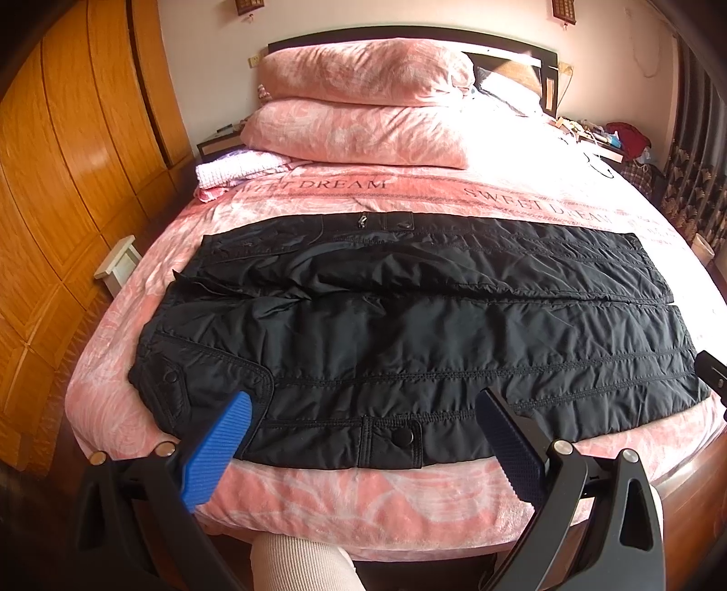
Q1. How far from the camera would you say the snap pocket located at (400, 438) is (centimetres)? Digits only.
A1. 23.6

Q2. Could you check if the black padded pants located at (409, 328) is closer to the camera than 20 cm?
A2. no

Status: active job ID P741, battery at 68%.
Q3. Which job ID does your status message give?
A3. P741

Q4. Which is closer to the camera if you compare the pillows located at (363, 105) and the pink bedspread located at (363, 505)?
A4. pink bedspread

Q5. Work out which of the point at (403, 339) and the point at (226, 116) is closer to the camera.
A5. point at (403, 339)

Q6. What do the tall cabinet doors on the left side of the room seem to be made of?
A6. Wood

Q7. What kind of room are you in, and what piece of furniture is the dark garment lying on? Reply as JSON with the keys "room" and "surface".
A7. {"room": "bedroom", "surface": "bed"}

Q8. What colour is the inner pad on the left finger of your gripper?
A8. Blue

